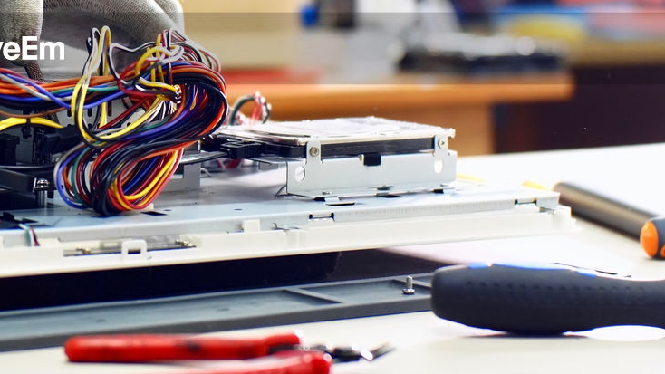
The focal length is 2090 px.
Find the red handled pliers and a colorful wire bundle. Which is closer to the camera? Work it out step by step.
Red handled pliers: pixel (219, 350), depth ≈ 100.3 cm
Colorful wire bundle: pixel (90, 100), depth ≈ 116.8 cm
Comparison: 100.3 < 116.8
Answer: red handled pliers
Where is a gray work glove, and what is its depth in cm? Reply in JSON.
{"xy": [63, 6], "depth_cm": 137.8}
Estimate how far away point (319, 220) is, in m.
1.153
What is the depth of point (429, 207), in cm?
119.1
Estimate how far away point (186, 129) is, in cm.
117.6
